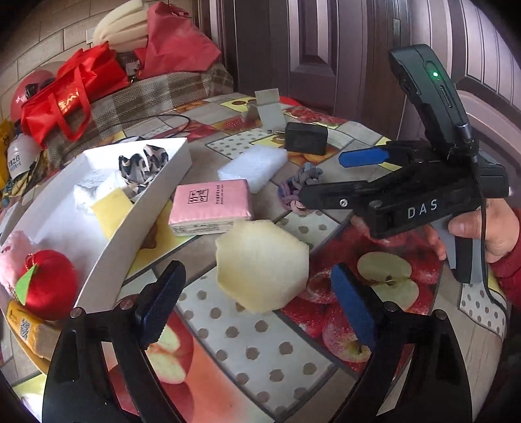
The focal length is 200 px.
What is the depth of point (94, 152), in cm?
26.4
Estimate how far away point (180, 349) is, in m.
0.10
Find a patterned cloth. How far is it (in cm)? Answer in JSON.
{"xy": [143, 162], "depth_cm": 18.7}
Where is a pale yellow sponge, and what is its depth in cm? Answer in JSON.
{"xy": [261, 265], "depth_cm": 12.8}
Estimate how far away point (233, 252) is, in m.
0.13
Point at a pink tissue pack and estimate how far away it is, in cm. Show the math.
Position in the image: (211, 207)
Edge pixels: (170, 212), (250, 204)
Span in the image = √((250 - 170)² + (212 - 204)²) = 80 px
True span ≈ 7.0 cm
Depth = focal length × true span / span in the image = 200 × 7.0 / 80 = 17.5 cm
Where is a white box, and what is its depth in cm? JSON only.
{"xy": [136, 214], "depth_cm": 15.2}
